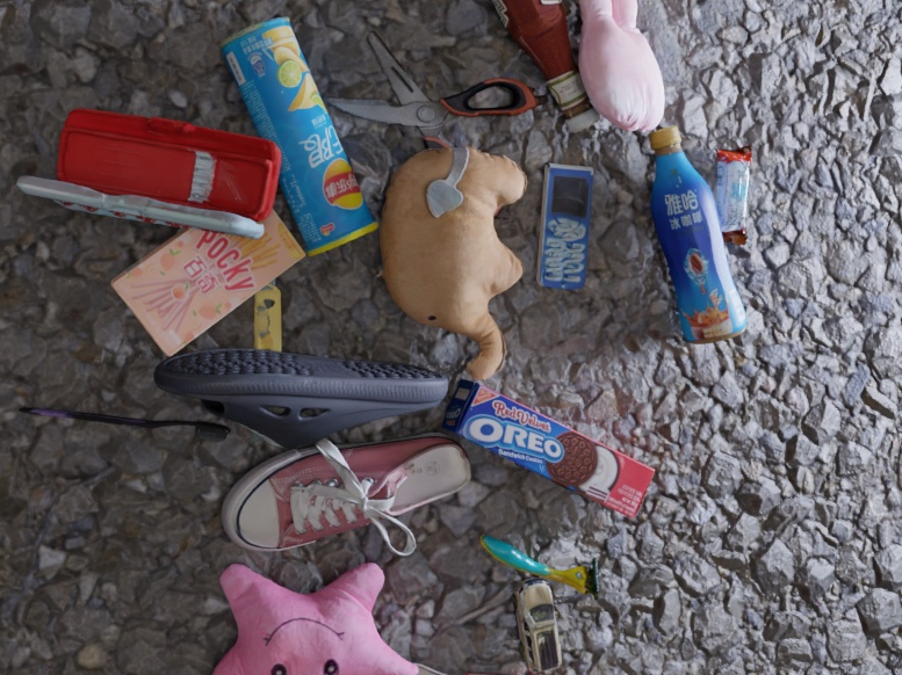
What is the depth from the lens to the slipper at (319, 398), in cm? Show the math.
Edge pixels: (154, 374), (442, 401)
Actual span across the view ≈ 26.1 cm
Span in the image = √((442 − 154)² + (401 − 374)²) = 289 px
Focal length ≈ 1070 px
Depth = focal length × actual span ÷ span in the image = 1070 × 26.1 ÷ 289 = 96.6 cm
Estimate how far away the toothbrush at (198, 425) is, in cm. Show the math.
Edge pixels: (21, 407), (226, 436)
Actual span across the view ≈ 19.2 cm
Span in the image = √((226 − 21)² + (436 − 407)²) = 207 px
Depth = focal length × actual span ÷ span in the image = 1070 × 19.2 ÷ 207 = 99.2 cm
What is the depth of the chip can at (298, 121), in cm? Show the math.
Edge pixels: (251, 26), (343, 243)
Actual span across the view ≈ 21.8 cm
Span in the image = √((343 − 251)² + (243 − 26)²) = 236 px
Depth = focal length × actual span ÷ span in the image = 1070 × 21.8 ÷ 236 = 98.8 cm
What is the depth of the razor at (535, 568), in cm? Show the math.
Edge pixels: (483, 547), (597, 574)
Actual span across the view ≈ 11.8 cm
Span in the image = √((597 − 483)² + (574 − 547)²) = 117 px
Depth = focal length × actual span ÷ span in the image = 1070 × 11.8 ÷ 117 = 107.9 cm
